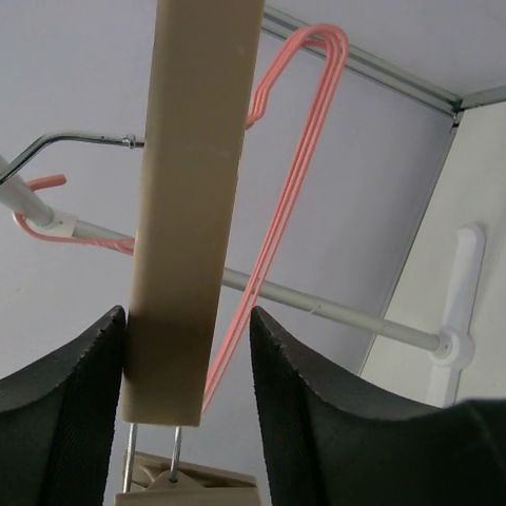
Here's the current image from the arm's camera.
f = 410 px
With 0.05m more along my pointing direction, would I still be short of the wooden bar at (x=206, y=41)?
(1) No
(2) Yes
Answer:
1
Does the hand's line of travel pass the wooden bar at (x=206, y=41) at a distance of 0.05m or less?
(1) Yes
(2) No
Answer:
2
